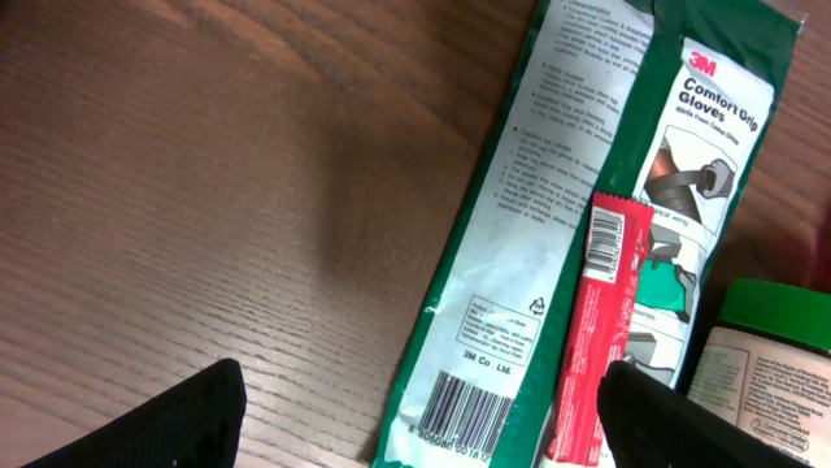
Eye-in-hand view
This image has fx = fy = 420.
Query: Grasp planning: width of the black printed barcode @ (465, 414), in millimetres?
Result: Approx. 35 mm
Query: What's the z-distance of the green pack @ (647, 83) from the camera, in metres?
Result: Approx. 0.200 m
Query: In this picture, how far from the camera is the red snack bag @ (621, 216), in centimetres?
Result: Approx. 19.6 cm
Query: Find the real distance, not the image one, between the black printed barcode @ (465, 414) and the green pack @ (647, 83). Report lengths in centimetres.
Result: Approx. 17.7 cm
